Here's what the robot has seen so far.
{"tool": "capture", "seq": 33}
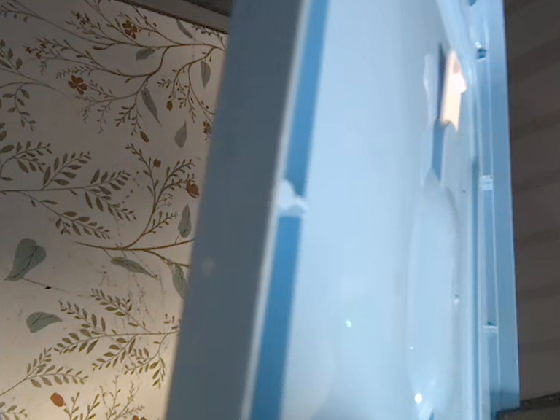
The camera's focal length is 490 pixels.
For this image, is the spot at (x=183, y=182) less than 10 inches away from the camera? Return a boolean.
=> False
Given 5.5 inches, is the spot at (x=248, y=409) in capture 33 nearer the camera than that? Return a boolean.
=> True
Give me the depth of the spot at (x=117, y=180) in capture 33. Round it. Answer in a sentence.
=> The picture puts the spot at (x=117, y=180) in capture 33 at a depth of 16 inches.
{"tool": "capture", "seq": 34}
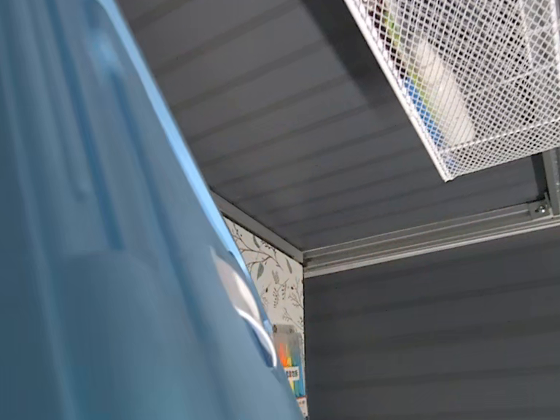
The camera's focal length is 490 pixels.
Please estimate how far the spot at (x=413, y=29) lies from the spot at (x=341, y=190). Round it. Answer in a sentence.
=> The Euclidean distance from the spot at (x=413, y=29) to the spot at (x=341, y=190) measures 16 inches.
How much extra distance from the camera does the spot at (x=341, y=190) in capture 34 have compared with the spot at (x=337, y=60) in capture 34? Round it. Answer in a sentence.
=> Compared with the spot at (x=337, y=60) in capture 34, the spot at (x=341, y=190) in capture 34 is farther from the lens by 10 inches.
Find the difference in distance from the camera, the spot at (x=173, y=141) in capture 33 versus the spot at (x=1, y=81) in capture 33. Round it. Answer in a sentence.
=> The extra depth of the spot at (x=173, y=141) in capture 33 over the spot at (x=1, y=81) in capture 33 is 5 inches.
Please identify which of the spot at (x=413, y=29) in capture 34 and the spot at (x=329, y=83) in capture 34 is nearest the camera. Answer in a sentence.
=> The spot at (x=413, y=29) in capture 34 and the spot at (x=329, y=83) in capture 34 differ in depth, and the closer of them is the spot at (x=413, y=29) in capture 34.
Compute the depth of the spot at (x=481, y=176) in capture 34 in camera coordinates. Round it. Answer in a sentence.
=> The z-distance from the camera to the spot at (x=481, y=176) in capture 34 is 29 inches.
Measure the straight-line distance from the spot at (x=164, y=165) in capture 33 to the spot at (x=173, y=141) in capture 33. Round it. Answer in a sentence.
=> distance from the spot at (x=164, y=165) in capture 33 to the spot at (x=173, y=141) in capture 33 is roughly 1 inch
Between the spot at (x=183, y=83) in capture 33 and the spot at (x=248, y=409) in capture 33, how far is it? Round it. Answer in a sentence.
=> The straight-line distance between the spot at (x=248, y=409) in capture 33 and the spot at (x=183, y=83) in capture 33 is 18 inches.
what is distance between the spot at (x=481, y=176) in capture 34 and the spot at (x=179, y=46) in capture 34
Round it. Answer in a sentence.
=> The spot at (x=179, y=46) in capture 34 lies at a distance from the spot at (x=481, y=176) in capture 34 of about 18 inches.
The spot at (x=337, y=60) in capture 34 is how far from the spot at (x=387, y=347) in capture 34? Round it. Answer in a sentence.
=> The actual distance between the spot at (x=387, y=347) in capture 34 and the spot at (x=337, y=60) in capture 34 is close to 21 inches.
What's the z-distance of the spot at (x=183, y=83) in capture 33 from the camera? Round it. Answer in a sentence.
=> From the lens, the spot at (x=183, y=83) in capture 33 is about 20 inches away.
